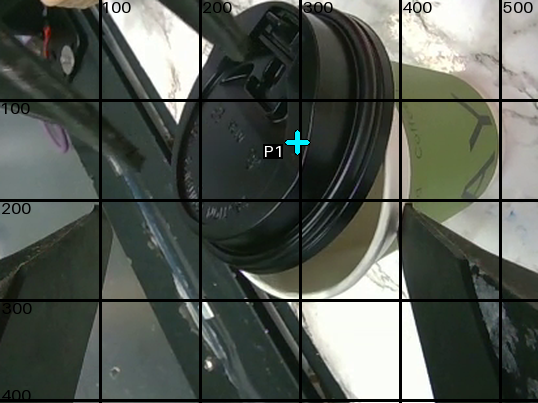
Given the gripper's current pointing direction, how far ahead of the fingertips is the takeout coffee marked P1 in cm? 0.6 centimetres.
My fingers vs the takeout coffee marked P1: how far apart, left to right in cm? It's 1.2 centimetres to the right.
